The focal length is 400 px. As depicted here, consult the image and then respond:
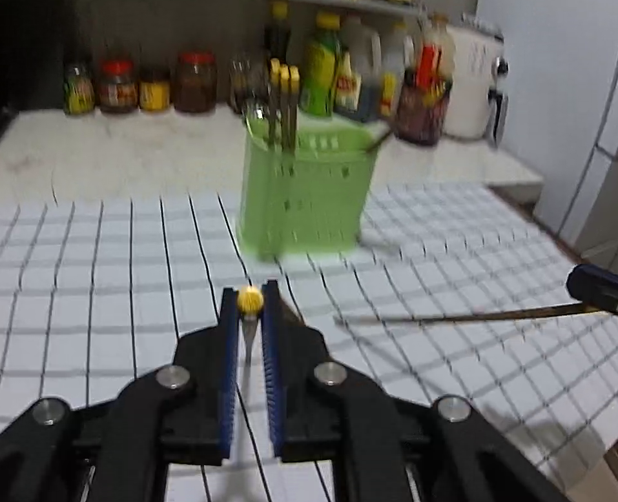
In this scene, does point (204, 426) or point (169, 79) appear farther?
point (169, 79)

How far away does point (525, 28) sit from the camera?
806 mm

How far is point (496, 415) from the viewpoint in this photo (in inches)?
12.49

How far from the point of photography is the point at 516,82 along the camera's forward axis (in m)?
0.882

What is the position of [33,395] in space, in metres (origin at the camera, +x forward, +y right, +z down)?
(0.242, -0.207, 0.122)

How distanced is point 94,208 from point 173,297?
197 mm

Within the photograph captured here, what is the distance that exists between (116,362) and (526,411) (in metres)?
0.376

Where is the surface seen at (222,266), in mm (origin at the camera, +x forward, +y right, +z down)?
(418, -92, 18)

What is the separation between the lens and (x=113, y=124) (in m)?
0.695

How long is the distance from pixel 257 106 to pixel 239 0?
9.72 inches

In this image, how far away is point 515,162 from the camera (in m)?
0.906

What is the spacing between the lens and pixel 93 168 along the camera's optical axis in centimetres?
54.3

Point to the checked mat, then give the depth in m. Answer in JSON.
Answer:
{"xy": [41, 324], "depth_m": 0.296}

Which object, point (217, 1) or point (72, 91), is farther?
point (217, 1)

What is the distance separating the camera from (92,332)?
1.012 feet

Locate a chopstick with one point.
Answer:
(248, 299)

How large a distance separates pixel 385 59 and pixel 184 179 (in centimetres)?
59.3

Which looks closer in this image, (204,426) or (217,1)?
(204,426)

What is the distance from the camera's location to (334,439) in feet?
0.234
